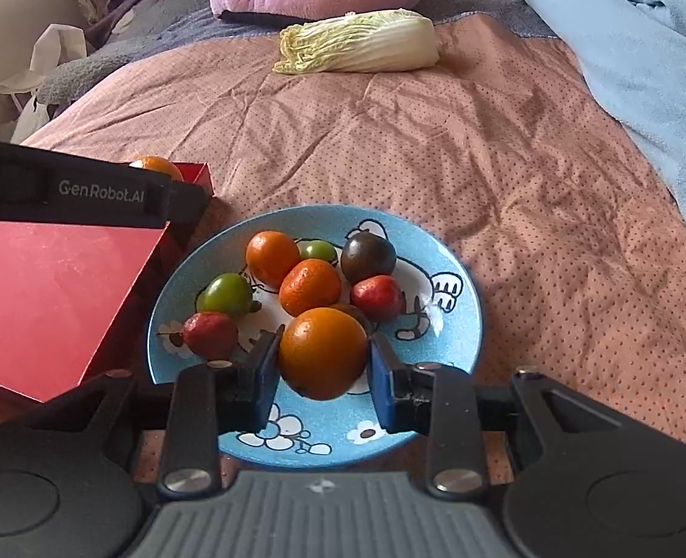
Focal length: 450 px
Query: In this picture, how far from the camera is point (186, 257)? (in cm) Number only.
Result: 33.8
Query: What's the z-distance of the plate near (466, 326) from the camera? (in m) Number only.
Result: 0.264
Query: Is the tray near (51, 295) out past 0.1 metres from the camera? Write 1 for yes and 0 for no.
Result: 1
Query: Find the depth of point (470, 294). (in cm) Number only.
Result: 27.2
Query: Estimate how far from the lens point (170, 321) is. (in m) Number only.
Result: 0.281
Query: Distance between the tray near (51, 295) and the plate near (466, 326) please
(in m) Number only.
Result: 0.312
